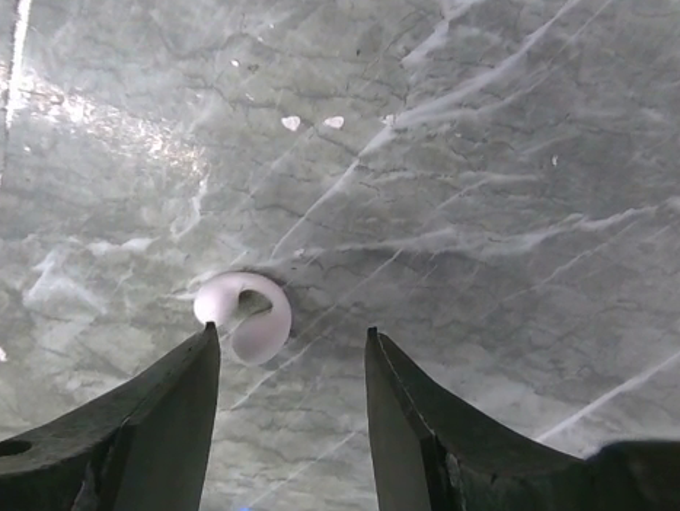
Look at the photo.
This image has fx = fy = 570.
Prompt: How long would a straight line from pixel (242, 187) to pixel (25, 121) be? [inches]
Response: In the real scene, pixel (242, 187) and pixel (25, 121) are separated by 2.3 inches, point to point.

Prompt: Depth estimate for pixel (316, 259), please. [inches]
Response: Measured from the camera, pixel (316, 259) is 6.3 inches away.

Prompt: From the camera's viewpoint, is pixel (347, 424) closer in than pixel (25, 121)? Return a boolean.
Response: False

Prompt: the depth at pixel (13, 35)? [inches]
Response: The depth of pixel (13, 35) is 5.4 inches.

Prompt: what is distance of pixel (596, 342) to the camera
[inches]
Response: The z-distance from the camera to pixel (596, 342) is 6.6 inches.

